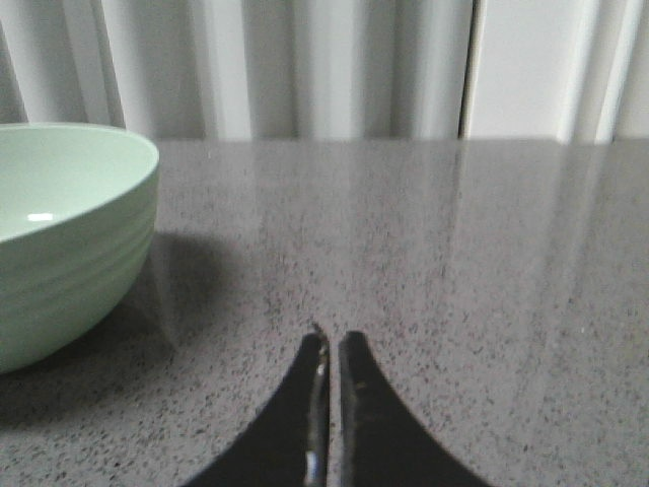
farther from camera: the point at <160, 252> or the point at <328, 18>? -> the point at <328, 18>
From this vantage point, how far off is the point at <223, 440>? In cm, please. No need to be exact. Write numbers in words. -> twenty-two centimetres
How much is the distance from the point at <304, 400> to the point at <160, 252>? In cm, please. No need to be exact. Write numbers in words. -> thirty-one centimetres
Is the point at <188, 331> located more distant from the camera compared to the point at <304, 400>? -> yep
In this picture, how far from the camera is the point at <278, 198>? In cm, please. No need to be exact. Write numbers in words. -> forty-seven centimetres
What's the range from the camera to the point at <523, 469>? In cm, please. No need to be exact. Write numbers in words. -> twenty centimetres
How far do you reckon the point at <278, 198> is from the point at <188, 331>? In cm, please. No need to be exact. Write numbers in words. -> twenty centimetres
